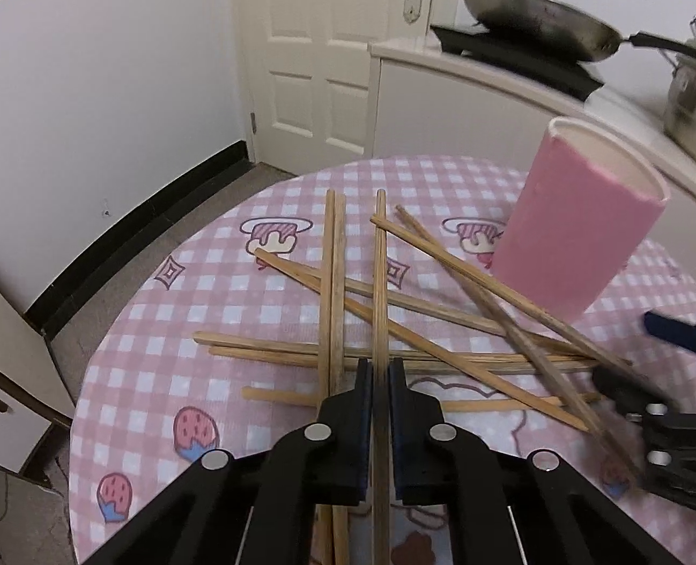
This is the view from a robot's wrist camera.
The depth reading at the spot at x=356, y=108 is 1.07 meters.
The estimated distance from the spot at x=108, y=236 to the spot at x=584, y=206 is 1.52 meters.
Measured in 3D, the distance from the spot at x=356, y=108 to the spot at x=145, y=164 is 0.89 meters.
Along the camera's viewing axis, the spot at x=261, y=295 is 0.20 meters out.
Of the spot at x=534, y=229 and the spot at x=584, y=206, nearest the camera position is the spot at x=584, y=206.
